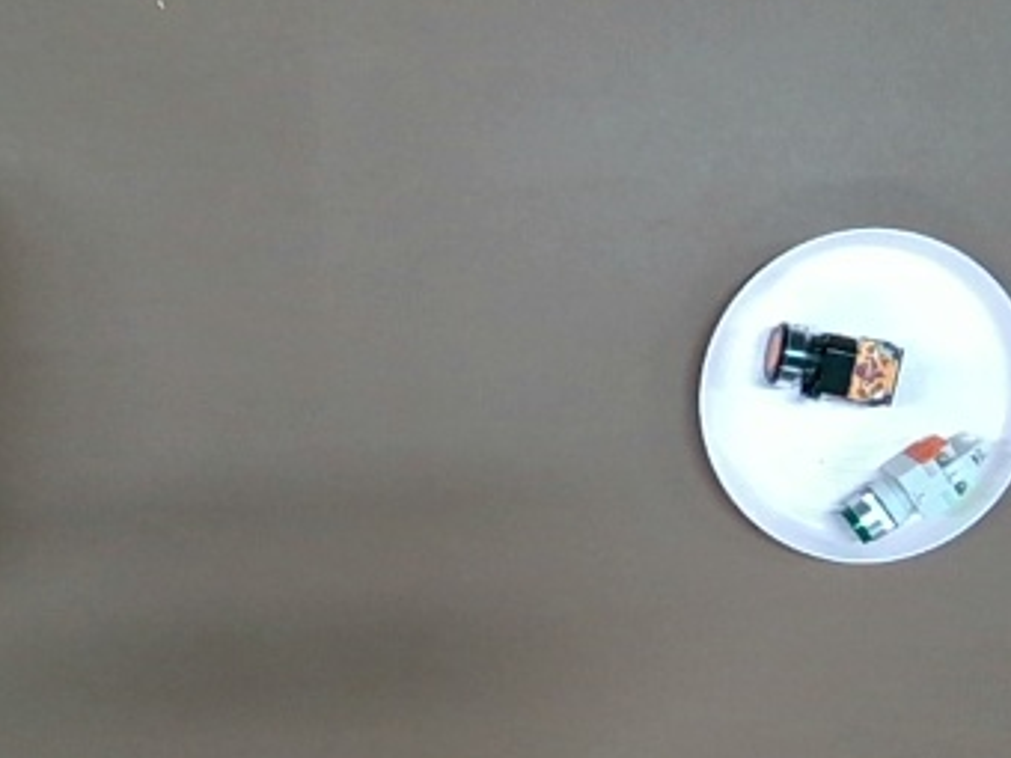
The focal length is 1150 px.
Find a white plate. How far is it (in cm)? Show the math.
Location: (792, 456)
Endpoints: (868, 230), (868, 560)
Size in pixels = 560 − 230 = 330 px
True size ≈ 18.2 cm
Depth = focal length × true size ÷ size in pixels = 1150 × 18.2 ÷ 330 = 63.4 cm
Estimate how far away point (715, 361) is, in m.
0.636
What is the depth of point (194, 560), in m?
0.672
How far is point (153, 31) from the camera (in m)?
0.633
